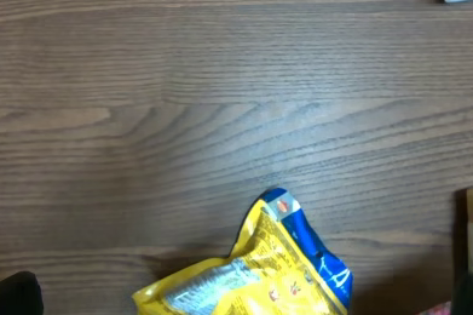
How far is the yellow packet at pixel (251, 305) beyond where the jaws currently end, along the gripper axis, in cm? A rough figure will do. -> 16cm
